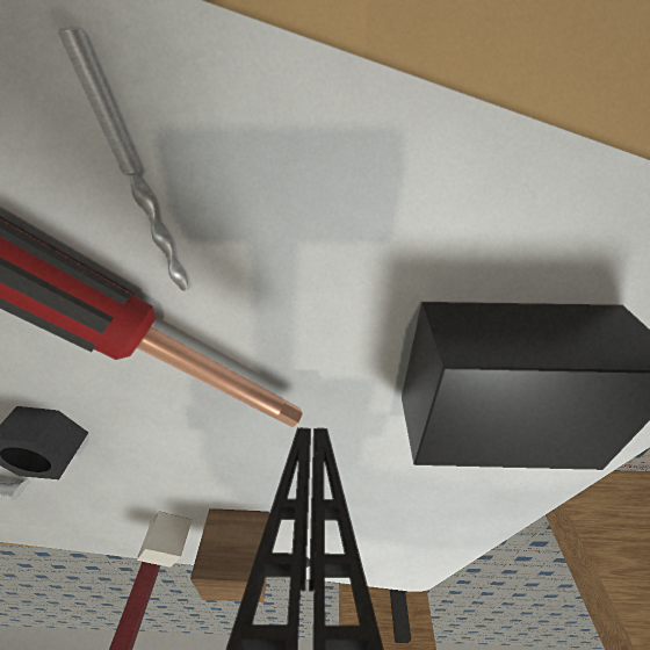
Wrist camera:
Question: How far off is the nut at pixel x=40, y=438 from whoever took this picture, in cm?
Answer: around 15.2 cm

Question: Find: distance between gripper tips and the cube at pixel x=165, y=540. In cm, please.
Answer: around 18.1 cm

Question: I wonder which is closer to the gripper fingertips, the screwdriver at pixel x=107, y=317 or the drill bit at pixel x=118, y=141.
Answer: the screwdriver

Question: What is the distance that the fingertips are from the block at pixel x=526, y=384, in cm?
Answer: around 6.2 cm

